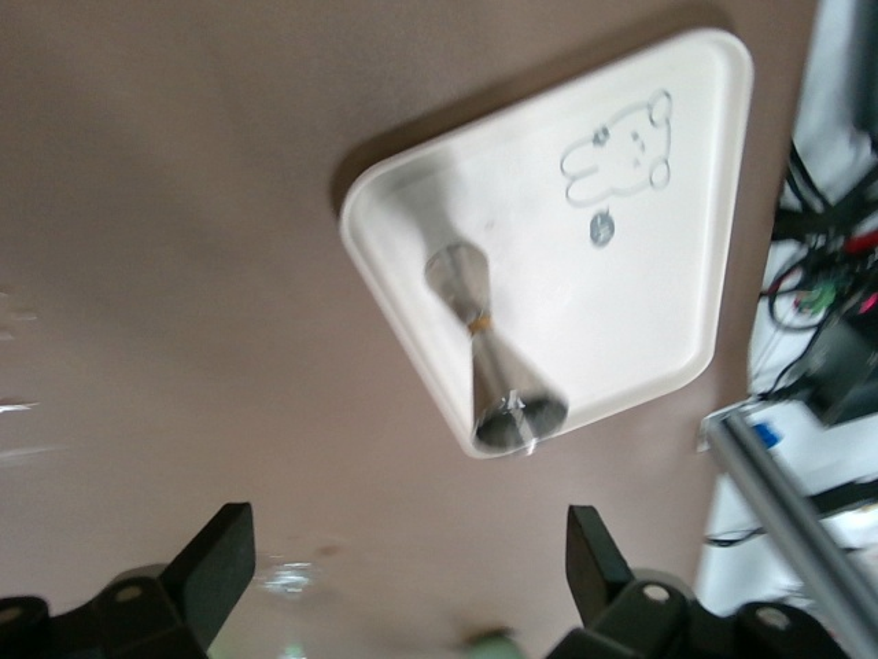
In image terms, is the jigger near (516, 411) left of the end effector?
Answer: No.
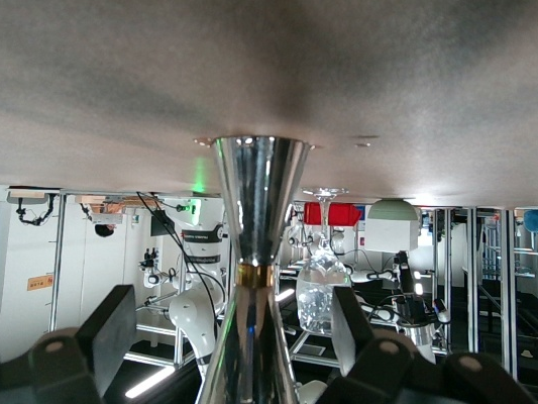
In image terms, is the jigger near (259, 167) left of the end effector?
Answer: No.
